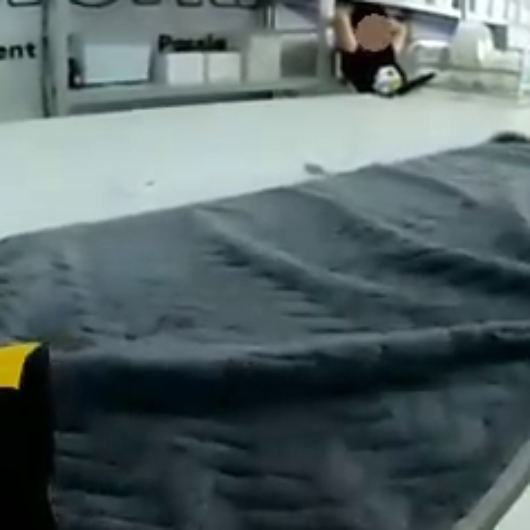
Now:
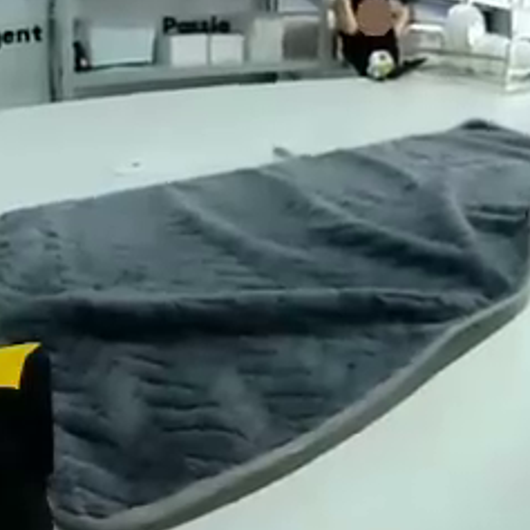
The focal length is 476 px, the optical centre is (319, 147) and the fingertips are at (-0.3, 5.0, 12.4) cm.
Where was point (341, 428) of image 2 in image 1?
[496, 507]
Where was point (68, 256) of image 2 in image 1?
[86, 294]
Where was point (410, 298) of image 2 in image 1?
[526, 331]
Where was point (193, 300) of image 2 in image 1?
[269, 356]
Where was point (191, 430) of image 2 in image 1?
out of view
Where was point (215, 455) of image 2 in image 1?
out of view
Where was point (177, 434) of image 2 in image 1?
out of view
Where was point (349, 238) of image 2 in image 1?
[428, 264]
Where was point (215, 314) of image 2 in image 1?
[300, 372]
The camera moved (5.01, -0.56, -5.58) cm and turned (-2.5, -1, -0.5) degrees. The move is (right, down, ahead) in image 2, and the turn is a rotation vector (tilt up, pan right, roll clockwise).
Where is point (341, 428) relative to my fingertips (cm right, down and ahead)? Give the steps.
Same point in image 1: (496, 507)
Lens distortion: too large to triangulate
Depth by eye ≈ 17.1 cm
Right of the camera ≈ 0.9 cm
Down from the camera ≈ 11.5 cm
Offset = (right, down, depth) − fingertips = (0.9, 11.5, 17.1) − (-0.3, 5.0, 12.4) = (1.2, 6.5, 4.7) cm
If I closed now, would that point be between the fingertips? no
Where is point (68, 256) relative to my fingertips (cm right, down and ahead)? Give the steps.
Same point in image 1: (86, 294)
Lens distortion: too large to triangulate
Depth by eye ≈ 29.4 cm
Right of the camera ≈ -17.6 cm
Down from the camera ≈ 7.6 cm
Offset = (right, down, depth) − fingertips = (-17.6, 7.6, 29.4) − (-0.3, 5.0, 12.4) = (-17.3, 2.6, 17.0) cm
If I closed now, would that point be between the fingertips? no
